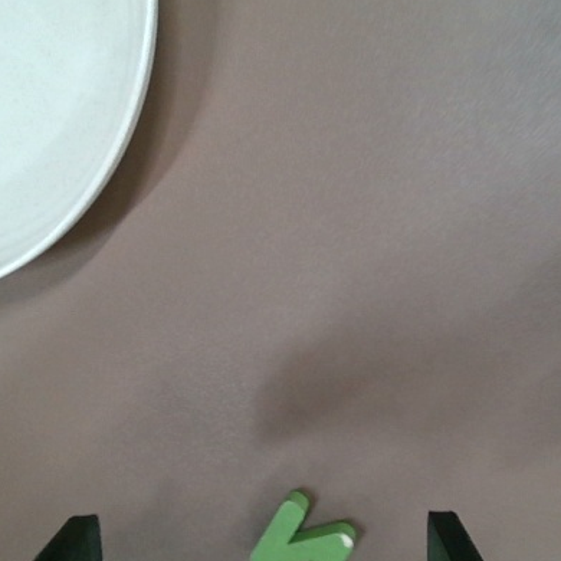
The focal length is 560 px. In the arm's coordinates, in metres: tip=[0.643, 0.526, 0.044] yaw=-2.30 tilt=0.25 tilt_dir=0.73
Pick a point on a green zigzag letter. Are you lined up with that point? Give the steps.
Green zigzag letter: at (305, 545)
Where the gripper would land: (300, 471)
Gap right in the image: about 0.004 m
Gap up in the image: about -0.024 m
Image right, in the arm's axes = (cos(yaw), sin(yaw)) = (cos(-2.30), sin(-2.30)) = (-0.666, -0.746)
Image up, in the arm's axes = (-sin(yaw), cos(yaw)) = (0.746, -0.666)
Move = gap right * image right + gap up * image up = 0.004 * (-0.666, -0.746) + (-0.024) * (0.746, -0.666) = (-0.021, 0.013) m
Target = tip + move = (0.643, 0.526) + (-0.021, 0.013) = (0.622, 0.539) m
Distance to move = sqrt((-0.021)^2 + 0.013^2) = 0.025 m
Lined up (within 0.02 m)? 0.025 >= 0.02, so no
